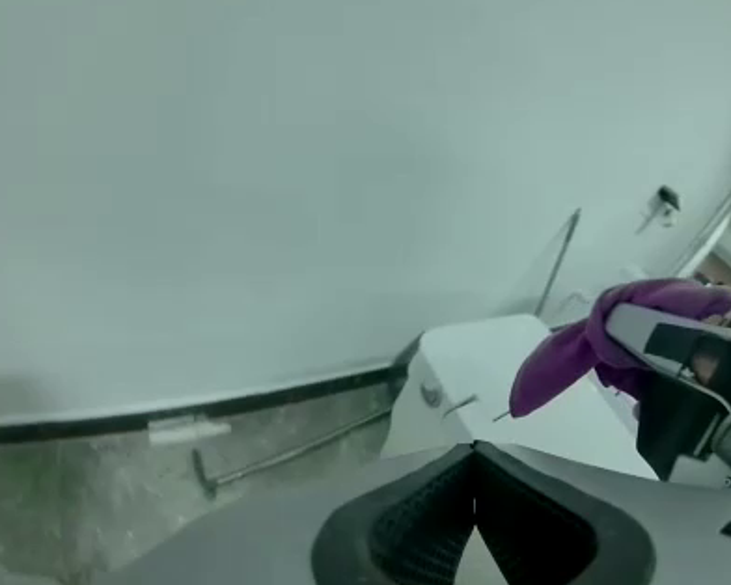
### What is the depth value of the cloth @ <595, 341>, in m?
0.141 metres.

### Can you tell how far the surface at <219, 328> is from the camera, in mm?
586 millimetres.

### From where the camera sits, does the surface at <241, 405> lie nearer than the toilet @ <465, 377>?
No.

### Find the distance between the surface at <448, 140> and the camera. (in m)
0.463 metres.

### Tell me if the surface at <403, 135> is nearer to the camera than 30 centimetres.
No.

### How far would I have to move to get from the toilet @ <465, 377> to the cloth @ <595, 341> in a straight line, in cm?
30.6 centimetres.

